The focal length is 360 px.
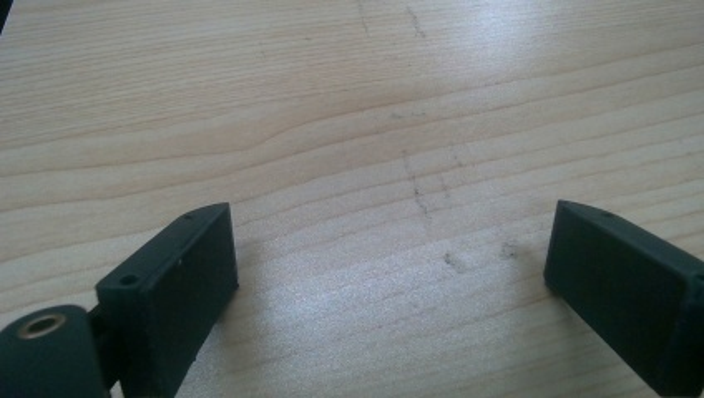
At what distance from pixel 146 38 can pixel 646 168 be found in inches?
7.68

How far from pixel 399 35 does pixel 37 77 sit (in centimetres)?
14.3

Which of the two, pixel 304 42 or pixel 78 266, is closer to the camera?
pixel 78 266

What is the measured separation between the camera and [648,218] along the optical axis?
113mm

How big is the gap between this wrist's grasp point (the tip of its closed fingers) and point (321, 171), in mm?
27

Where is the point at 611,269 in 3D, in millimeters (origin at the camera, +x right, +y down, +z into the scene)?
(52, 14, 71)

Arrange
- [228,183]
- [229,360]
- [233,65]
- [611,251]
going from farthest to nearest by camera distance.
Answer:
[233,65] > [228,183] > [229,360] > [611,251]

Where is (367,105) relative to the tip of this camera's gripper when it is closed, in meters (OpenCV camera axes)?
(-0.004, -0.042, 0.019)

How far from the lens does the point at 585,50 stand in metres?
0.146

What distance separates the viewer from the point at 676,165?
4.78 inches

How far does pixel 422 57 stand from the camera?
0.472 ft

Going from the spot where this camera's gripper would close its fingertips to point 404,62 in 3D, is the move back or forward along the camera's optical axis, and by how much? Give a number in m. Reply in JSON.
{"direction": "forward", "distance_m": 0.029}

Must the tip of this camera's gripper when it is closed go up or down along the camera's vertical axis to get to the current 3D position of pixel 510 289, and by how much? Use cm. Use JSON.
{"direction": "down", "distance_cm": 1.8}

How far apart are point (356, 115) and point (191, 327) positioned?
0.089 meters

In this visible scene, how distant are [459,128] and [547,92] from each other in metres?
0.040

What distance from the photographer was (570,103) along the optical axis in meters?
0.133

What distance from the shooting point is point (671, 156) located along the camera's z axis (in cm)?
12.3

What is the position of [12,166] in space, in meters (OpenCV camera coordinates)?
(-0.115, -0.011, 0.121)

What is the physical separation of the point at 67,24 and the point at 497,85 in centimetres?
18.0

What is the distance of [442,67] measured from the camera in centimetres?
14.1

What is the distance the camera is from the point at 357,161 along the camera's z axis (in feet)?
0.398

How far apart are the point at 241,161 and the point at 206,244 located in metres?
0.053

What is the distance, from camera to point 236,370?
93 millimetres

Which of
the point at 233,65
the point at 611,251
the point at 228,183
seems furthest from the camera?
the point at 233,65

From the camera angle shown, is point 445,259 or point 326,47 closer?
point 445,259

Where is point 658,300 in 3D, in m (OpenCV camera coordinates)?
(0.053, 0.018, 0.062)

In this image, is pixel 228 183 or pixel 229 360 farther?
pixel 228 183
